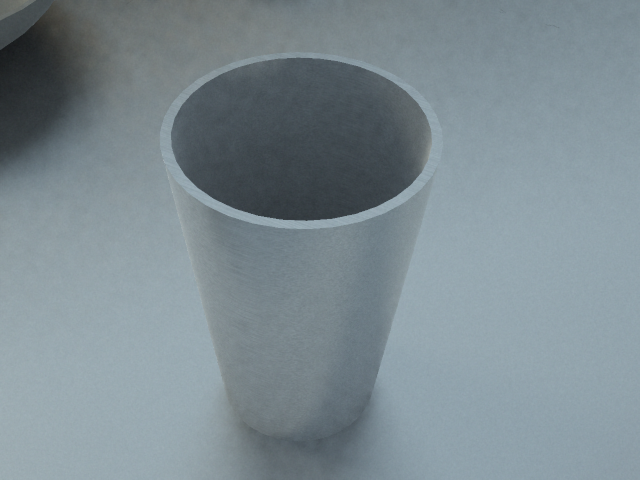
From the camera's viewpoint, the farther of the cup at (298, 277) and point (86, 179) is point (86, 179).
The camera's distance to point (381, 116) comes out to 27.6 cm.
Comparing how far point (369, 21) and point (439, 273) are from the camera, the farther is point (369, 21).
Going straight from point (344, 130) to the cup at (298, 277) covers 6.9 cm.
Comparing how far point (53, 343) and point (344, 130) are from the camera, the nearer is point (344, 130).
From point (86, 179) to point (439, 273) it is 16.2 cm.
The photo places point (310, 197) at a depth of 30.7 cm.
